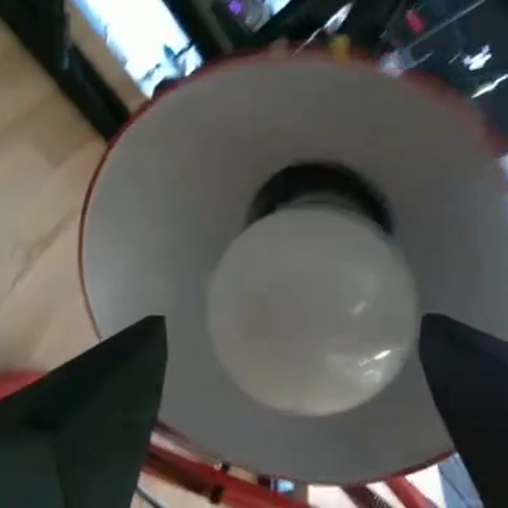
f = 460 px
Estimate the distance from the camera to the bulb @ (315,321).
It's 11.6 cm away.

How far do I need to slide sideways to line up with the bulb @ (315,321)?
From here, 0.5 cm to the right.

